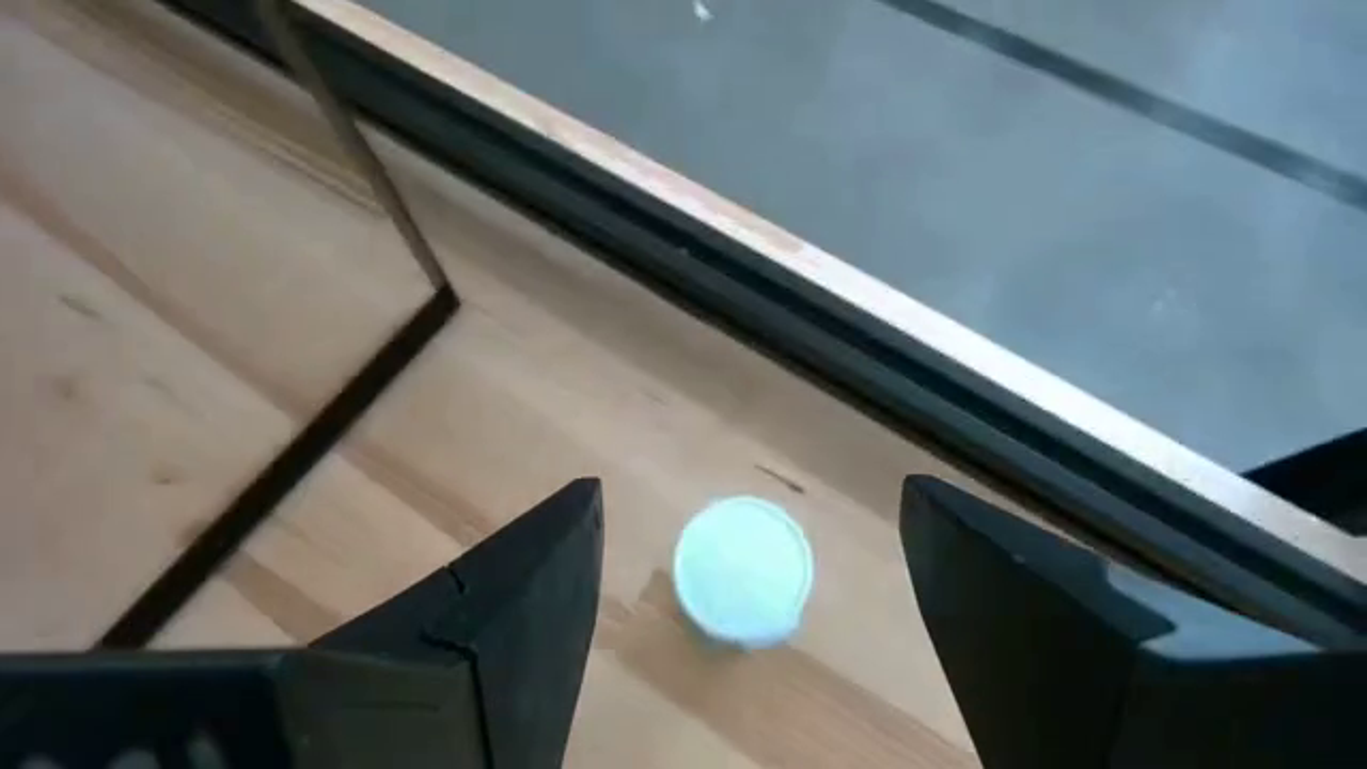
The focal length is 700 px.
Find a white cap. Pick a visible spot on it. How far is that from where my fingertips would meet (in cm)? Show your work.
Where the fingertips would meet: pixel (764, 502), depth: about 10.9 cm
White cap: pixel (742, 552), depth: about 12.9 cm
Forward = object depth - fingertip depth = 12.9 - 10.9 = 2.0 cm
Right of the fingertips: about -0.2 cm
Down from the fingertips: about 1.3 cm
Straight-line distance = sqrt(forward^2 + right^2 + down^2) = sqrt(2.0^2 + (-0.2)^2 + 1.3^2) = 2.4 cm
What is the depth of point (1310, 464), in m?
0.205
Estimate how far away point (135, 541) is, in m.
0.189
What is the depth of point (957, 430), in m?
0.188
